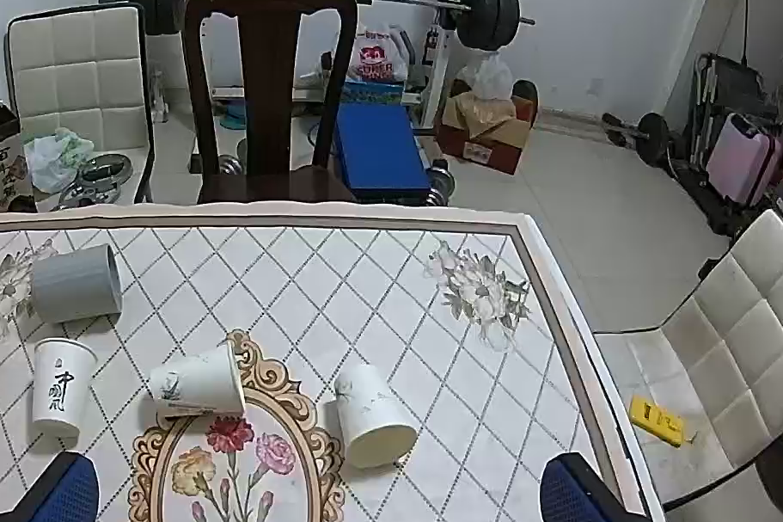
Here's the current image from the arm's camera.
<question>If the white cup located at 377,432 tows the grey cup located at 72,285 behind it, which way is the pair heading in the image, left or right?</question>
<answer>Right</answer>
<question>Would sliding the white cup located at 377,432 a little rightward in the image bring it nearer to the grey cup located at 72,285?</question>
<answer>No</answer>
